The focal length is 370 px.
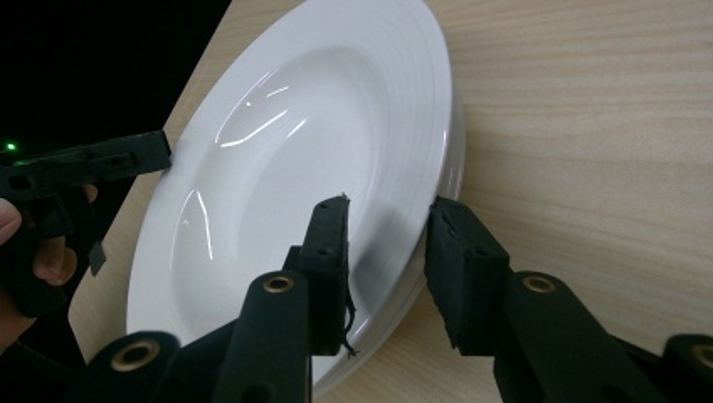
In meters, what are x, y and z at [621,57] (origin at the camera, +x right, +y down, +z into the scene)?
(0.105, -0.057, 0.144)

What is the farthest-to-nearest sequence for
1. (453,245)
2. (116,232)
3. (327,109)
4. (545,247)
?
1. (116,232)
2. (327,109)
3. (545,247)
4. (453,245)

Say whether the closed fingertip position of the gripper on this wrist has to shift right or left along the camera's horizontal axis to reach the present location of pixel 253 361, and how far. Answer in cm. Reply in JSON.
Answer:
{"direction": "left", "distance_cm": 2.3}

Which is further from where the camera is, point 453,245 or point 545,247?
point 545,247

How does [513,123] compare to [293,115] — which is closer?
[513,123]

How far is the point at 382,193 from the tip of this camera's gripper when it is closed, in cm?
1.0

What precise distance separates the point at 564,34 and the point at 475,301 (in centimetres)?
14.9

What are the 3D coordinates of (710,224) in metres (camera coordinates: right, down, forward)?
(0.108, 0.007, 0.111)

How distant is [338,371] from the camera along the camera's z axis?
9.7 cm

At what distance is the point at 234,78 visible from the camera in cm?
24.0

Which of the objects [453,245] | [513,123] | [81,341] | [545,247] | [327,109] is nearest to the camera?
[453,245]

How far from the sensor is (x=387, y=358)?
15.5 cm

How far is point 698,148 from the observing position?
11.9cm

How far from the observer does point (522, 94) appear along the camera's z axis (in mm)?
164

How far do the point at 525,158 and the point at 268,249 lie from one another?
0.446 feet

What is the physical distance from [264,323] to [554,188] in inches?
4.94

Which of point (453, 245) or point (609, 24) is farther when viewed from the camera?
point (609, 24)

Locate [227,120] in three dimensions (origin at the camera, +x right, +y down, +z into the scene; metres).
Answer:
(-0.082, -0.052, 0.234)

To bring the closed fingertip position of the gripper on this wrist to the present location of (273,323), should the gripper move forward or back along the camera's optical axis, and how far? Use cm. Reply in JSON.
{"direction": "back", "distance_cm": 5.4}

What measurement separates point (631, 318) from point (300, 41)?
20.0 cm

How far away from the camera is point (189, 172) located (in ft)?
0.778

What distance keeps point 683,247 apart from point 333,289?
0.113m

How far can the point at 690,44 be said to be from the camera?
0.432ft

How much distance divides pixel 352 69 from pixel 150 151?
0.146 m

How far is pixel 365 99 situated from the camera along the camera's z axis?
0.176 m

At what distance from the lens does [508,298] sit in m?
0.067

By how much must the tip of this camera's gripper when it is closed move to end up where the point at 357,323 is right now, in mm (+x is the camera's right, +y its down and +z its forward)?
(-8, 26, -16)
